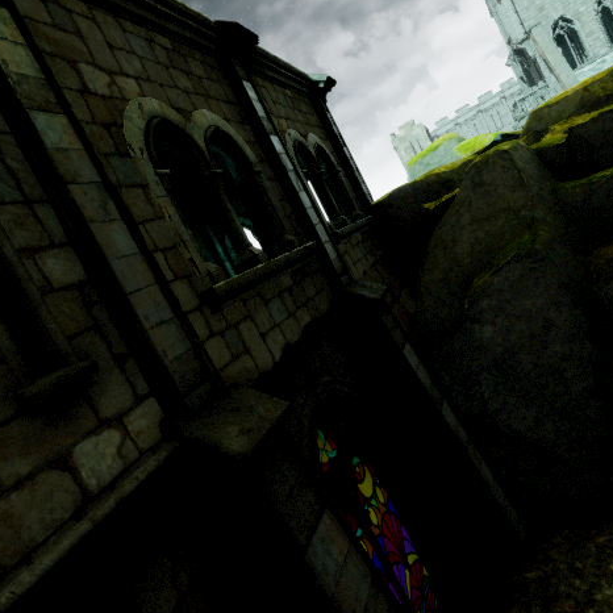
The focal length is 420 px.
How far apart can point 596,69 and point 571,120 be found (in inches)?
1314

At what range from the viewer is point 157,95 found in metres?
4.37

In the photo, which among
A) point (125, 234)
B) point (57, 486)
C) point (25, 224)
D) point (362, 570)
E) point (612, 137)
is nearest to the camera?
point (57, 486)

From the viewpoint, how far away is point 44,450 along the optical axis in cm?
234

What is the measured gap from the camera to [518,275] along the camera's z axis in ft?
22.5

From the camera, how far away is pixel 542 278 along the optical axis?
6718mm

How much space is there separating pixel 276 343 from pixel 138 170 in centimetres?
216

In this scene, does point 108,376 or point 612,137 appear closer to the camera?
point 108,376

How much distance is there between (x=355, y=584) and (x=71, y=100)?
14.7 ft

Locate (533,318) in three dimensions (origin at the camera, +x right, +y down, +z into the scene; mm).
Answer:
(3619, 191, 6834)

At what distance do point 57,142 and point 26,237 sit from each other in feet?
2.81

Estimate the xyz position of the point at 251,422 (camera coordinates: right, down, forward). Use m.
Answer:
(-0.42, 0.88, 3.22)

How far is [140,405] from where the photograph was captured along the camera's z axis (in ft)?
9.77

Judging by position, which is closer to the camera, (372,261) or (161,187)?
(161,187)

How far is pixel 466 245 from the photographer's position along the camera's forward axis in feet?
25.5

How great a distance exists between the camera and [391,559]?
8.49 m

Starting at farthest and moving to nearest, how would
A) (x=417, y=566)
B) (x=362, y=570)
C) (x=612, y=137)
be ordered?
(x=612, y=137), (x=417, y=566), (x=362, y=570)

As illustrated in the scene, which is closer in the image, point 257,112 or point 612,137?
point 257,112

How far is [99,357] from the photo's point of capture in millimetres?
2837

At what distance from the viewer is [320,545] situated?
330cm

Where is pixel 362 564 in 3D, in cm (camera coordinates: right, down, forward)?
(47, 216, 358)

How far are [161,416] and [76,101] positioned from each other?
103 inches

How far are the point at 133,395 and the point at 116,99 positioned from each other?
272 centimetres
